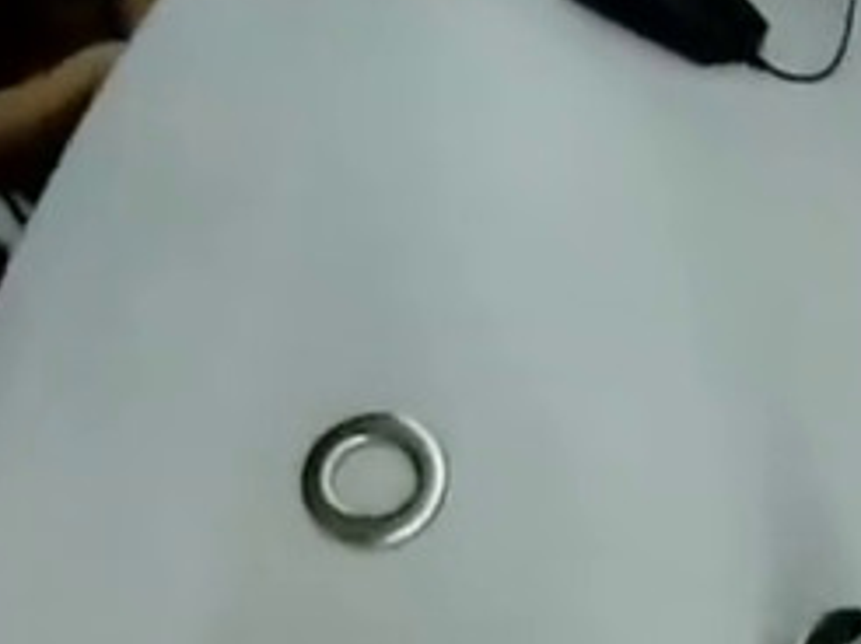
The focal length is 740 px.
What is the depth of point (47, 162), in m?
0.521
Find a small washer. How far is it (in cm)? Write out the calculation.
Location: (355, 530)
Endpoints: (302, 481), (446, 481)
Size in the image = 446 - 302 = 144 px
True size: about 3.6 cm
Distance from the camera = focal length * true size / size in the image = 740 * 3.6 / 144 = 18.5 cm
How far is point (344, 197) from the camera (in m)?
0.247
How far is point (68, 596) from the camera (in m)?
0.171
